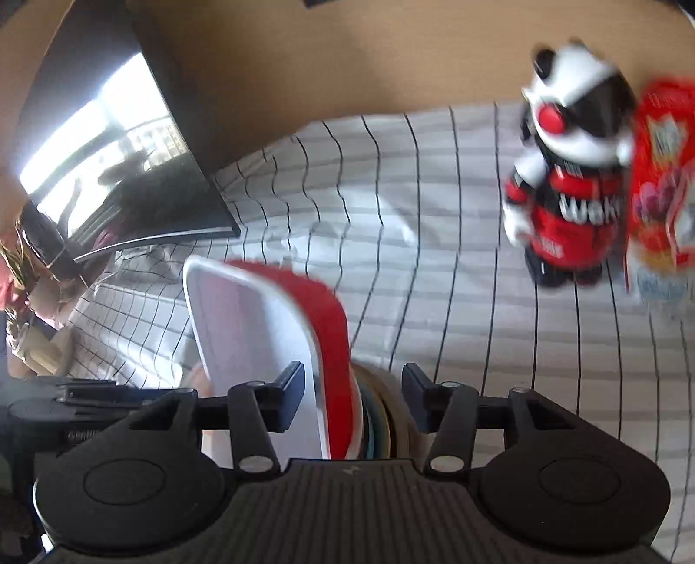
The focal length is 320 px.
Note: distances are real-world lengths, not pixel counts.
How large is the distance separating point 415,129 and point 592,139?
207 mm

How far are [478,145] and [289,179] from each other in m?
0.243

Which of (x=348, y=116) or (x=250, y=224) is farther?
(x=250, y=224)

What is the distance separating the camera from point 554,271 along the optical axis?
0.295 meters

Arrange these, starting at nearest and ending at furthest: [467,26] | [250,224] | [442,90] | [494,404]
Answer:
[494,404] → [467,26] → [442,90] → [250,224]

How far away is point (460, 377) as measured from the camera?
0.289m

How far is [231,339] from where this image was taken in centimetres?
21.2

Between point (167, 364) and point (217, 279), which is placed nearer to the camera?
point (217, 279)

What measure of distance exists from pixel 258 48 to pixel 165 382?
46.3 cm

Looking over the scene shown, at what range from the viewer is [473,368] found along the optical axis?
29.0cm

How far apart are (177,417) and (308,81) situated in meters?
0.368

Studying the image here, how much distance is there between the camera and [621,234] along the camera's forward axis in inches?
8.43

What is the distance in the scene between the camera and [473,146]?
1.087ft

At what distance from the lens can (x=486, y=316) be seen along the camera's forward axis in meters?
0.317

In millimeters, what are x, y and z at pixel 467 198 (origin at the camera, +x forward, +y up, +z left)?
(344, 99, -132)

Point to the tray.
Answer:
(270, 329)

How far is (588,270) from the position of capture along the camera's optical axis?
278mm

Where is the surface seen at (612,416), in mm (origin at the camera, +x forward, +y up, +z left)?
(206, -121, -240)
